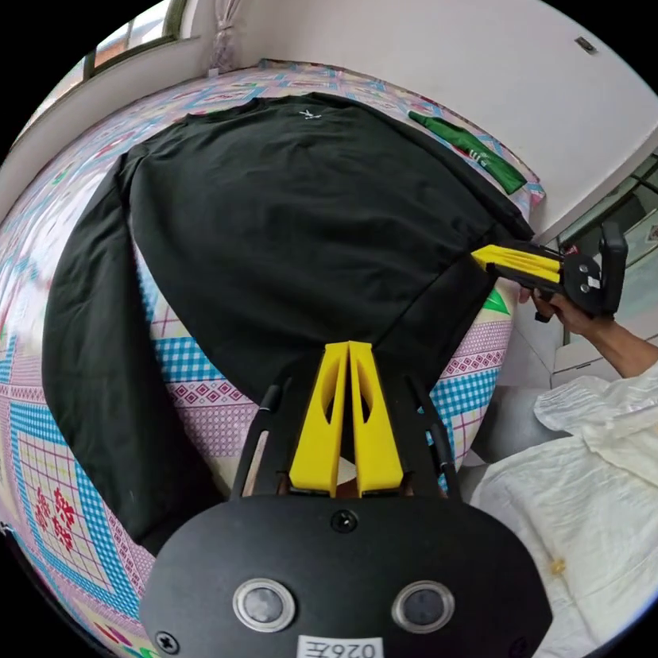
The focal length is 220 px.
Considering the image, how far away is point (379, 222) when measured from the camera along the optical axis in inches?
7.74

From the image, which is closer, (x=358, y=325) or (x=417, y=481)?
(x=417, y=481)

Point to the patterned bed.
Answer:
[39,439]

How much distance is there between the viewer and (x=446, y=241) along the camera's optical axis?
8.14 inches

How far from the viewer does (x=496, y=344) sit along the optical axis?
0.19 meters

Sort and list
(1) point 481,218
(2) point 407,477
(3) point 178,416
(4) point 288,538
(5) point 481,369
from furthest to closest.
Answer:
(1) point 481,218
(5) point 481,369
(3) point 178,416
(2) point 407,477
(4) point 288,538

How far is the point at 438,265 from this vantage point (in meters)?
0.19

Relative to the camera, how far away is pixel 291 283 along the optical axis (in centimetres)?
16.2

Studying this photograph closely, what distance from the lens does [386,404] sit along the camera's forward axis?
0.271ft

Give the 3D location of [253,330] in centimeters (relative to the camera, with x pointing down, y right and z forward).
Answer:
(0.0, -5.1, 14.7)

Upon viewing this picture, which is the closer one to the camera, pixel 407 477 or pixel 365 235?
pixel 407 477

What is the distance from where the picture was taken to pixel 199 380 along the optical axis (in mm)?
131

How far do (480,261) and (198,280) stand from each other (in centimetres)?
27.1

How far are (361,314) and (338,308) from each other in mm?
18

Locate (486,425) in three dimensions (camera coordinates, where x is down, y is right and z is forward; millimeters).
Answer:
(164, 272, 301)

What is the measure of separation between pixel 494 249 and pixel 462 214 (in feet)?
0.23

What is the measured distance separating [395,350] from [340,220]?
12.4 centimetres

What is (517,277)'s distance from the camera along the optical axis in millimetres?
176
